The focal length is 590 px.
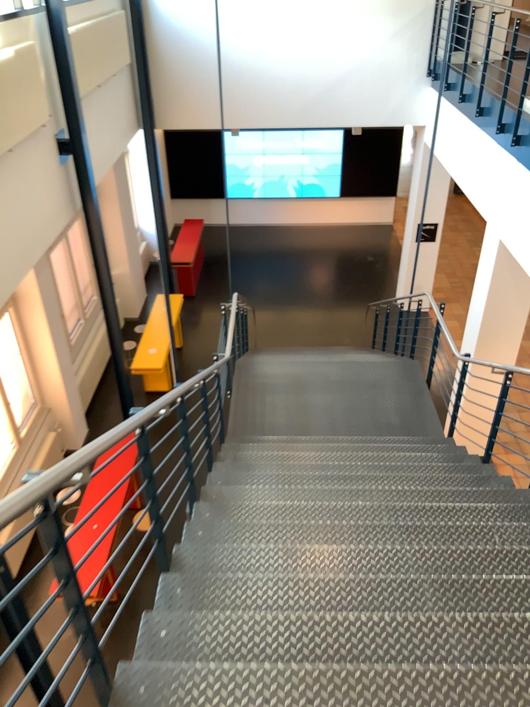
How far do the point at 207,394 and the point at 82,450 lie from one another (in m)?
3.21

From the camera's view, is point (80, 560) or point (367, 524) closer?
point (80, 560)

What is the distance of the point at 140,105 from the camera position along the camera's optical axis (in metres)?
2.77

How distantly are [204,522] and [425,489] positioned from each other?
4.98 ft

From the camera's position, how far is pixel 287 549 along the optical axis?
2.91m

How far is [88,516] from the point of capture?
1821 mm

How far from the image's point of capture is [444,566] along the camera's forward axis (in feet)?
9.00

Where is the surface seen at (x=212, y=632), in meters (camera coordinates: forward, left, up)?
(2.18, 0.19, -1.06)

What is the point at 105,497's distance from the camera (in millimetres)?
1968

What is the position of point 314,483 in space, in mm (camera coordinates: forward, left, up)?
(4066, -349, -942)

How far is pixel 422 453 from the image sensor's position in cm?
483

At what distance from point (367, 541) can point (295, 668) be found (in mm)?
1166

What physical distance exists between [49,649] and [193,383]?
8.44 feet

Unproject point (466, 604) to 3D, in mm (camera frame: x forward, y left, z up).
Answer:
(2389, -817, -1043)

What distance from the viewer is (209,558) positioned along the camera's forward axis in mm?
2816

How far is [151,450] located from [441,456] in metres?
2.76

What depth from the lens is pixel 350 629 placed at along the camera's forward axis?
2.19 meters

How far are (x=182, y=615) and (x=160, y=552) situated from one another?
1.40ft

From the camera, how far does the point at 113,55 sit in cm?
253
